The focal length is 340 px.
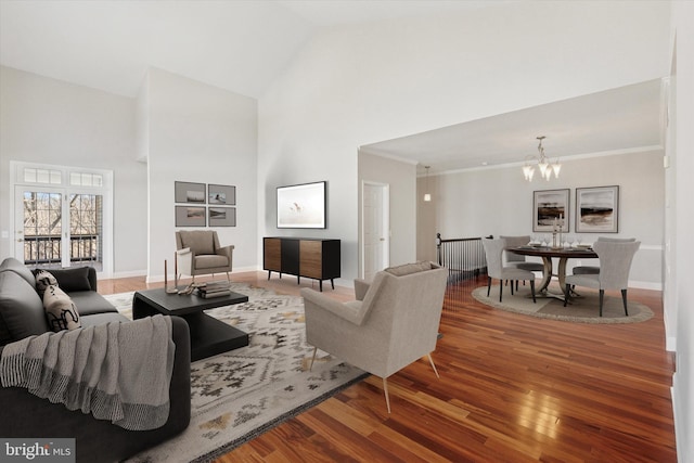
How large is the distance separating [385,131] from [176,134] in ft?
14.7

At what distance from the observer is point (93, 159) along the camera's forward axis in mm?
7047

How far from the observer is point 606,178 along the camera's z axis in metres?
6.27

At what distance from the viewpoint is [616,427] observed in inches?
76.8

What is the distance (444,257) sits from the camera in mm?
6875

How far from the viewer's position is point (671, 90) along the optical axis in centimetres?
295

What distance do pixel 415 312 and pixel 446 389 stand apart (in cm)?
65

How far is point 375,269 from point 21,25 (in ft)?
23.5

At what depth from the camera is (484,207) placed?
805cm

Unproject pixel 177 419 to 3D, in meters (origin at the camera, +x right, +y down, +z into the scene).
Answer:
(-0.90, 1.00, 1.80)

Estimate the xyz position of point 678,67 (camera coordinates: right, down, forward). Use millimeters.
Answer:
(1812, -896, 1850)

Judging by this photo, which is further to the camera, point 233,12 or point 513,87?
point 233,12

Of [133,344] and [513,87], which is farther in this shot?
[513,87]

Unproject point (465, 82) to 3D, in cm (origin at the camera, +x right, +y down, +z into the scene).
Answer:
(159, -198, 452)

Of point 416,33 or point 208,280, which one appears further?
point 208,280

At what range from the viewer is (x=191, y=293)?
345 centimetres

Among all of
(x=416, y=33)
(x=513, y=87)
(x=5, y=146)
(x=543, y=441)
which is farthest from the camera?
(x=5, y=146)

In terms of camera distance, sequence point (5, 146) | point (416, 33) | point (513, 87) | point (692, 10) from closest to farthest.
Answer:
1. point (692, 10)
2. point (513, 87)
3. point (416, 33)
4. point (5, 146)

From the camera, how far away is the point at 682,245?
1729mm

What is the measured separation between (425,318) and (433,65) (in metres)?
3.97

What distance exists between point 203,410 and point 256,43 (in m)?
6.66

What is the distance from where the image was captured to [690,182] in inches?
56.7

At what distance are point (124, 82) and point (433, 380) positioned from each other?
8120 mm
